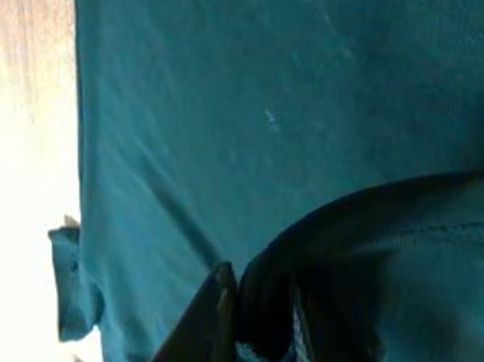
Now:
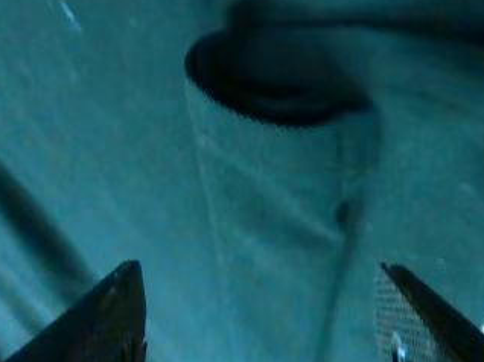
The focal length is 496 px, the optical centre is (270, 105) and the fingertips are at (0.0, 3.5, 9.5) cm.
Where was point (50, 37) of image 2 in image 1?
[256, 135]
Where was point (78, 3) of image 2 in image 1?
[278, 111]
